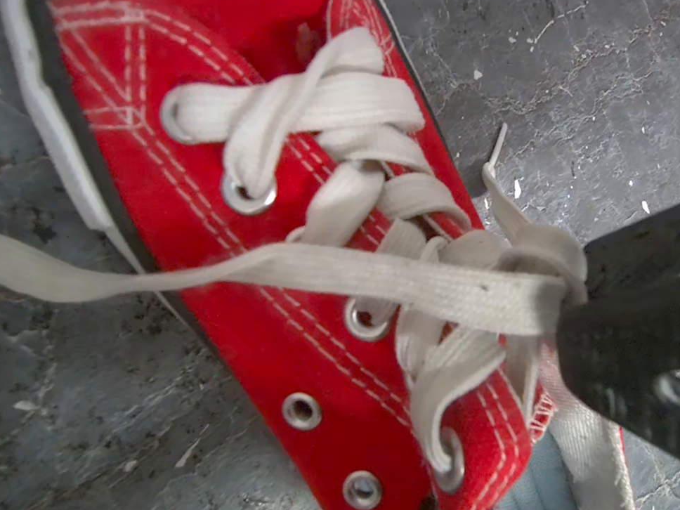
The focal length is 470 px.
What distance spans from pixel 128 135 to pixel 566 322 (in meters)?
0.083

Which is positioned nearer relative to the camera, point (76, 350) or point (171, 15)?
point (171, 15)

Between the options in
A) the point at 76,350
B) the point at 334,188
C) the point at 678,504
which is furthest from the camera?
the point at 678,504

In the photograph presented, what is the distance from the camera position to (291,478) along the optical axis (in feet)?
0.460

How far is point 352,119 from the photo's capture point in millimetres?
97

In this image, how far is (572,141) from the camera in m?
0.193

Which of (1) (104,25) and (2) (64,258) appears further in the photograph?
(2) (64,258)

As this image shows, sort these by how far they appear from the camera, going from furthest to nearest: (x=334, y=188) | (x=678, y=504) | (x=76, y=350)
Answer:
1. (x=678, y=504)
2. (x=76, y=350)
3. (x=334, y=188)

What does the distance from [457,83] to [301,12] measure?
0.275ft

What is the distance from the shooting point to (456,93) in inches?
6.85

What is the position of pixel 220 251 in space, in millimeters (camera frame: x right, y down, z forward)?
(-21, -1, 99)

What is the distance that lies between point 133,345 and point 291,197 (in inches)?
2.47

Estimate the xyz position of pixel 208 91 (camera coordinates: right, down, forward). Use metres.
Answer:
(-0.023, -0.028, 0.096)

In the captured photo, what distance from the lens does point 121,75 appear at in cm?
9.7

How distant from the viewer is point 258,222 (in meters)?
0.097

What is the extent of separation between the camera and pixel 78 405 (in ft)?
0.418

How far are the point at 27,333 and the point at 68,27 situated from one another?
0.212ft

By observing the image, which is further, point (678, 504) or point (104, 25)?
point (678, 504)

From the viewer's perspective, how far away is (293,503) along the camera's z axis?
13.9 centimetres

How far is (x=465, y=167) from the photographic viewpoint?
6.74 inches

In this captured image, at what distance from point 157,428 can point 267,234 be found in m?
0.064

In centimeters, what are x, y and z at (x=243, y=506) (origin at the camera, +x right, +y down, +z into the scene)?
(-2.4, 6.3, 13.5)

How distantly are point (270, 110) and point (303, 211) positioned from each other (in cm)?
1.8
